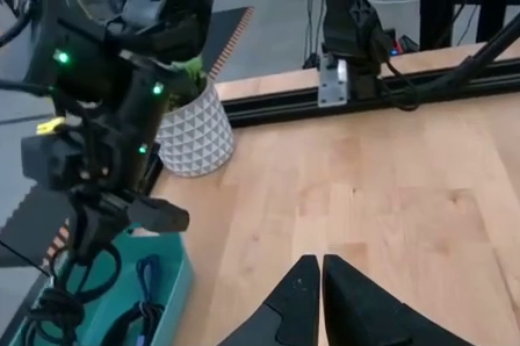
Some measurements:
Q: How big a vertical shift, in the gripper frame, aims the gripper at the teal bin at 103,309?
A: down 221 mm
Q: Along the approach direction, how far must the gripper still advance to reach the teal bin at 103,309?
A: 306 mm
Q: How far left or right should I steer the arm to line up with the teal bin at 103,309?
A: left 239 mm
